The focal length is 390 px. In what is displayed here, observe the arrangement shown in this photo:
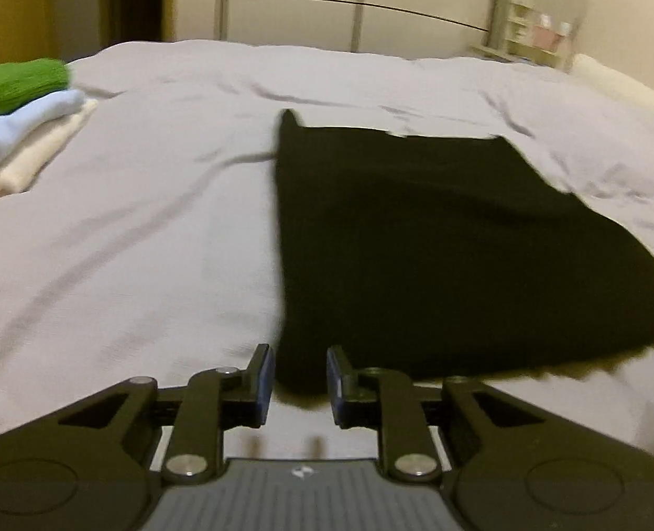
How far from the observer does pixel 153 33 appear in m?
2.75

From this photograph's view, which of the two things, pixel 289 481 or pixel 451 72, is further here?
pixel 451 72

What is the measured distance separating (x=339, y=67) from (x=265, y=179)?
74.4 centimetres

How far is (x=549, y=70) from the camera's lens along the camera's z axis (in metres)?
1.31

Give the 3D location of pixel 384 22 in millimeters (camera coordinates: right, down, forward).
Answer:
(364, -1437, 1977)

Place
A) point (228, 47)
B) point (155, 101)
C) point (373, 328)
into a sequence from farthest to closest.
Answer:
point (228, 47) → point (155, 101) → point (373, 328)

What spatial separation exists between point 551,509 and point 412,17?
8.193ft

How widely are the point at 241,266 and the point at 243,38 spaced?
7.112 feet

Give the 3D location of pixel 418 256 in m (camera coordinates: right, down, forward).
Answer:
(0.069, -0.007, 0.290)

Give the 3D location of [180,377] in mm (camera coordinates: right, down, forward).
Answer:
(-78, 61, 193)

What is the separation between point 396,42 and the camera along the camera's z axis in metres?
2.06

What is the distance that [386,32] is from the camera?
201.7cm

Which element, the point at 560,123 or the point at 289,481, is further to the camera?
the point at 560,123

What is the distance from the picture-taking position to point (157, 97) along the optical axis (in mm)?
568

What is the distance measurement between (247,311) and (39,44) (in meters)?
2.37

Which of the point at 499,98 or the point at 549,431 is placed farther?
the point at 499,98

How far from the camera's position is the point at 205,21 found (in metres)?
1.83

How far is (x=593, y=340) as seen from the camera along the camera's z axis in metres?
0.25

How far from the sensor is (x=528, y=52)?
1796 mm

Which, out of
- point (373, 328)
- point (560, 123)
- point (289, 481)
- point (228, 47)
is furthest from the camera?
point (228, 47)

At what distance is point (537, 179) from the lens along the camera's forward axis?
1.675 feet

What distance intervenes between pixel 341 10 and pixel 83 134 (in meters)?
1.98
